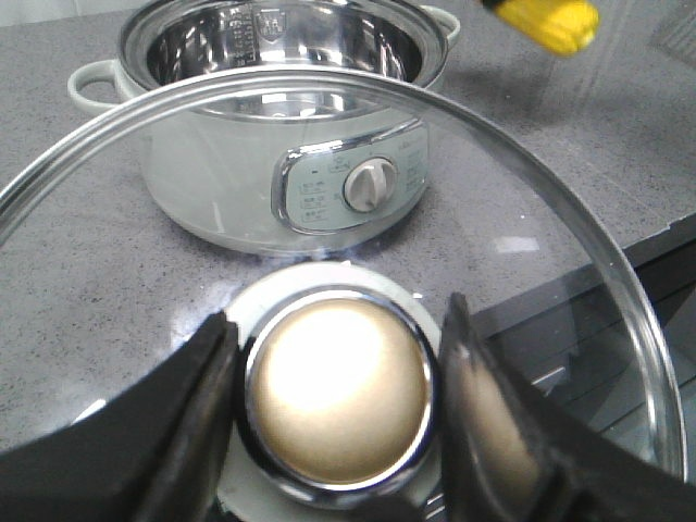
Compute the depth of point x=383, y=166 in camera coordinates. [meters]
0.350 m

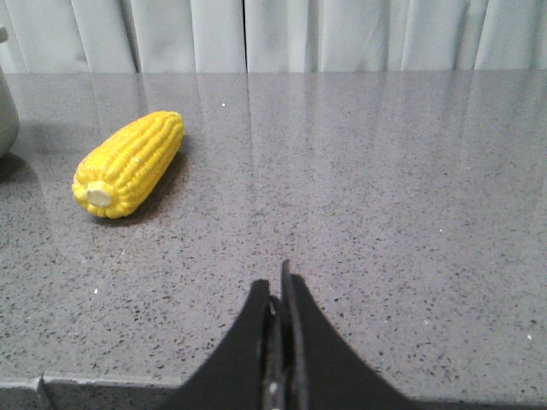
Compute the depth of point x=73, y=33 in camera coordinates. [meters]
0.739 m

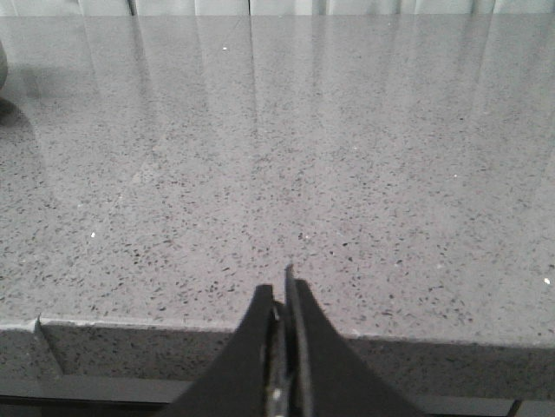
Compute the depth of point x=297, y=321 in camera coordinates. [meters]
0.091 m

